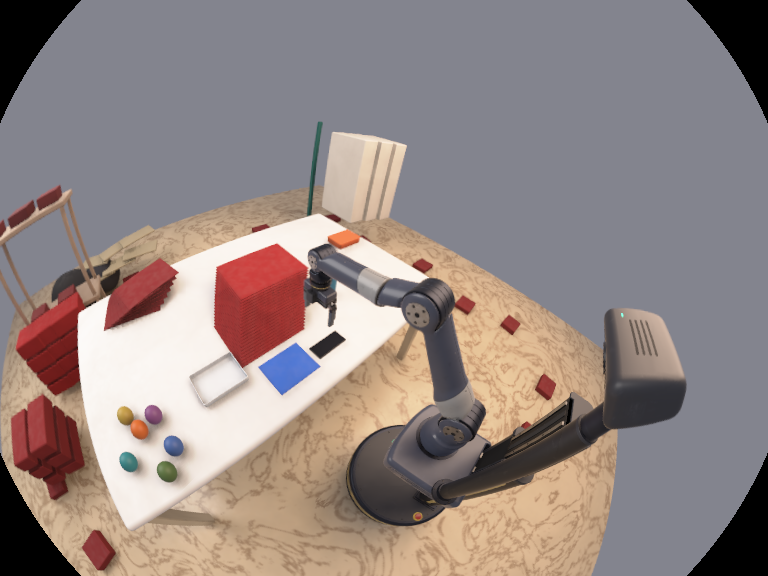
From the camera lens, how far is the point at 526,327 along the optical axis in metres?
2.58

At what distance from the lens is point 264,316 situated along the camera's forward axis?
944 mm

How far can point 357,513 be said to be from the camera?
3.229ft

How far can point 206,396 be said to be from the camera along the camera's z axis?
2.186ft

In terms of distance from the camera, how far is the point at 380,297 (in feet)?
1.84

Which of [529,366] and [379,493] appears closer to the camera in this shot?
[379,493]

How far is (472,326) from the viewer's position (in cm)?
240.0

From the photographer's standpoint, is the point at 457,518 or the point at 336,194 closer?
the point at 457,518

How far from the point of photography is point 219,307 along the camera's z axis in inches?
36.38

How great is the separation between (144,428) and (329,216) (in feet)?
11.08

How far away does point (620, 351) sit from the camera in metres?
0.17

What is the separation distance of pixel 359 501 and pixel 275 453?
0.59 m

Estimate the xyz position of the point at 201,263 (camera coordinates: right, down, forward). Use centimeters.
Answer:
(-103.7, -13.9, 116.7)

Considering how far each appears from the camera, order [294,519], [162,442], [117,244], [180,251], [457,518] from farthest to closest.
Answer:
[180,251] → [117,244] → [457,518] → [294,519] → [162,442]

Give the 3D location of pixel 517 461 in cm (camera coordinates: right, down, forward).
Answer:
(24.3, 31.6, 33.7)

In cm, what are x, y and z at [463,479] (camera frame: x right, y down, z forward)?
(20.0, 48.3, 48.5)

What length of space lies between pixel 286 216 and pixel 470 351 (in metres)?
2.99

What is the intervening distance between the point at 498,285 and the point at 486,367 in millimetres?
1493

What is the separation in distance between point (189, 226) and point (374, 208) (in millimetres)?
2594

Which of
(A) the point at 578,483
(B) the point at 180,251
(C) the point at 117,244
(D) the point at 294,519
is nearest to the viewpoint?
(D) the point at 294,519

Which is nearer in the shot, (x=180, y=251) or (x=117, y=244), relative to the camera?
(x=117, y=244)

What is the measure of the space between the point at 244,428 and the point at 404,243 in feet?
10.12

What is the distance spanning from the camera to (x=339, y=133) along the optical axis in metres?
2.17
